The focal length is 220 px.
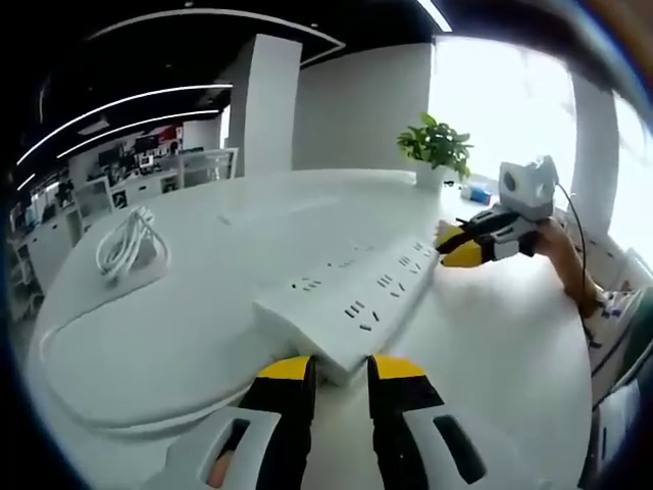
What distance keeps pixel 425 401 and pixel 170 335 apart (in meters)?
0.18

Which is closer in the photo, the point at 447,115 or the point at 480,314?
the point at 480,314

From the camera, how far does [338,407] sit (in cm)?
11.0

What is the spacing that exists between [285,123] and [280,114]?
143 millimetres

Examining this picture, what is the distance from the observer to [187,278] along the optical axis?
18.7 cm

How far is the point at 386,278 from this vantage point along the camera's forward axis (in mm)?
180

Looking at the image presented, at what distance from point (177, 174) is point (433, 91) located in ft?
8.40

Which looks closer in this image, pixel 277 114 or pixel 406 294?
pixel 406 294

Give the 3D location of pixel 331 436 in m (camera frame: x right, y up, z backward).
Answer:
(-0.003, -0.104, -0.092)

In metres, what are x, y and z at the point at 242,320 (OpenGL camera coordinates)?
(-0.077, -0.052, -0.159)

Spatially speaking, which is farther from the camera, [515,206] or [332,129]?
[332,129]

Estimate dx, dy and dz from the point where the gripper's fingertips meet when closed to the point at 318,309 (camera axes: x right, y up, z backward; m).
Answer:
(-0.009, 0.017, -0.007)

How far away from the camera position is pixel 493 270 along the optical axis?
0.29m

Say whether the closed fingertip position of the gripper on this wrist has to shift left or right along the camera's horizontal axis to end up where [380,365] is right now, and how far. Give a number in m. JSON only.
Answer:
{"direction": "right", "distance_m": 0.024}

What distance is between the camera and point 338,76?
96.76 inches

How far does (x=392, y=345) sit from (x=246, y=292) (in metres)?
0.14

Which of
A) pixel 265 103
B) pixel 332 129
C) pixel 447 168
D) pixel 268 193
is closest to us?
pixel 268 193

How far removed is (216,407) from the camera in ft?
0.30

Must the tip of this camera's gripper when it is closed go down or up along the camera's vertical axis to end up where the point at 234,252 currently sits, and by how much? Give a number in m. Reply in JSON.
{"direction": "up", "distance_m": 0.054}

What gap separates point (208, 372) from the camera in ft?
0.37

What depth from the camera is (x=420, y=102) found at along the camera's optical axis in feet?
6.18

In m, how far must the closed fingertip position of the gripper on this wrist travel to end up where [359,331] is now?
0.02

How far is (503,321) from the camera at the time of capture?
0.19m

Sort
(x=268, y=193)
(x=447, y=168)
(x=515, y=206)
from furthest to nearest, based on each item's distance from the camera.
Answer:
(x=447, y=168) > (x=268, y=193) > (x=515, y=206)

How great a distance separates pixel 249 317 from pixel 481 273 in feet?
1.02

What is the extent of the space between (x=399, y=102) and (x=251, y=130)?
5.982ft

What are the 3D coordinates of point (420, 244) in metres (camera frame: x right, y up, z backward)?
(0.106, 0.014, -0.259)
